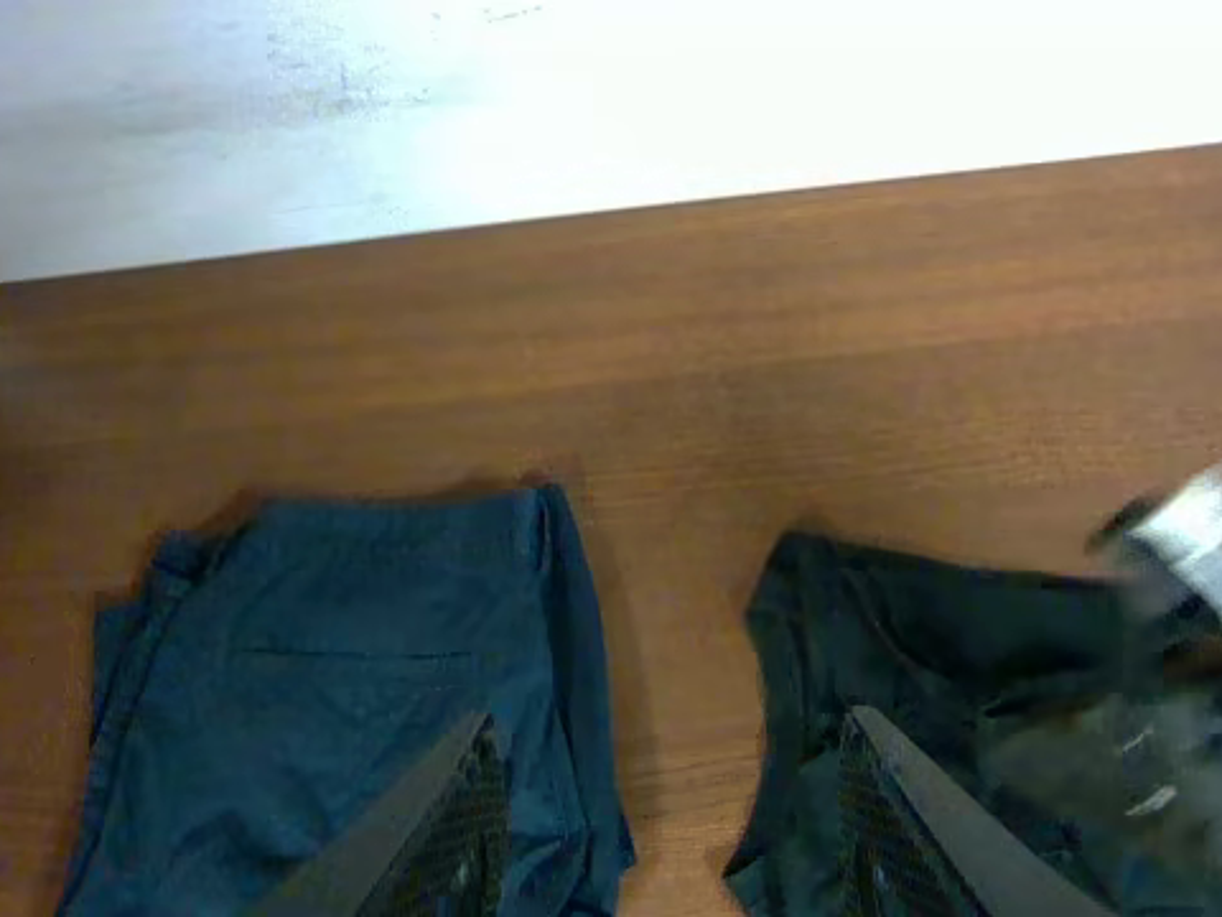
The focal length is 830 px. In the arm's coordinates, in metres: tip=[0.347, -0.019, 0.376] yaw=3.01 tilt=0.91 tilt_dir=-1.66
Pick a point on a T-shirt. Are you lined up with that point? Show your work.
T-shirt: at (978, 689)
Going straight down, the gripper lands at: (713, 835)
Offset right in the image ≈ 0.149 m
Offset up in the image ≈ 0.075 m
Image right, in the arm's axes = (cos(yaw), sin(yaw)) = (cos(3.01), sin(3.01)) = (-0.991, 0.131)
Image up, in the arm's axes = (-sin(yaw), cos(yaw)) = (-0.131, -0.991)
Move = offset right * image right + offset up * image up = 0.149 * (-0.991, 0.131) + 0.075 * (-0.131, -0.991) = (-0.157, -0.055) m
Goal = tip + move = (0.347, -0.019) + (-0.157, -0.055) = (0.190, -0.074) m
Length of the move = sqrt((-0.157)^2 + (-0.055)^2) = 0.166 m
Lined up (within 0.02 m)? 0.166 >= 0.02, so no
